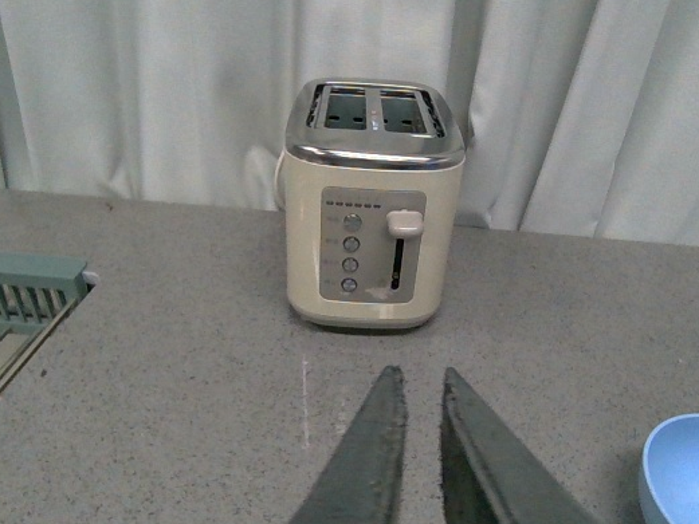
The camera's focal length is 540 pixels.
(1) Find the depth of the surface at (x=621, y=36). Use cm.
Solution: around 58.0 centimeters
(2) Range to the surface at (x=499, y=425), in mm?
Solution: around 80 millimeters
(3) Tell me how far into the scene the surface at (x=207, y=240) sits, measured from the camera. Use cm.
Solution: around 66.9 centimeters
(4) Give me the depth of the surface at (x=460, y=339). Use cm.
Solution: around 51.9 centimeters
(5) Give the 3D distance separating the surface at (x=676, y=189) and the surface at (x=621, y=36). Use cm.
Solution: around 21.6 centimeters
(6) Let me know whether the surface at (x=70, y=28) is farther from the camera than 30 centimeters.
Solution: yes
